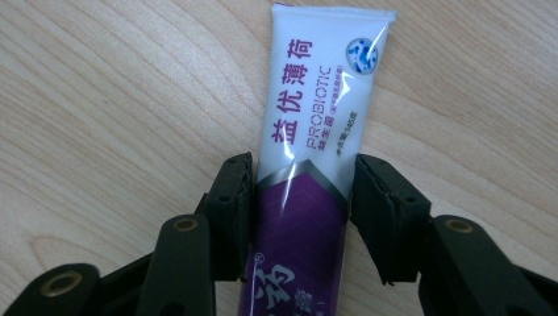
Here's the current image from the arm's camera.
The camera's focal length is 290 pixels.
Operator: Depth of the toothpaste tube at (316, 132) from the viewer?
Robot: 94mm.
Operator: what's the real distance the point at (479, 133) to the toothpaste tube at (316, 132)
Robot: 71mm.
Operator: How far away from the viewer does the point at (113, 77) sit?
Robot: 113mm.
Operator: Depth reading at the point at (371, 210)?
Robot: 80mm.
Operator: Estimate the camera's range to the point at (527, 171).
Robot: 113mm.
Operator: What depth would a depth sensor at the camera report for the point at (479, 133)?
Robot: 114mm.
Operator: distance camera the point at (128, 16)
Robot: 114mm.
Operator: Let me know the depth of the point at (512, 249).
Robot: 112mm.
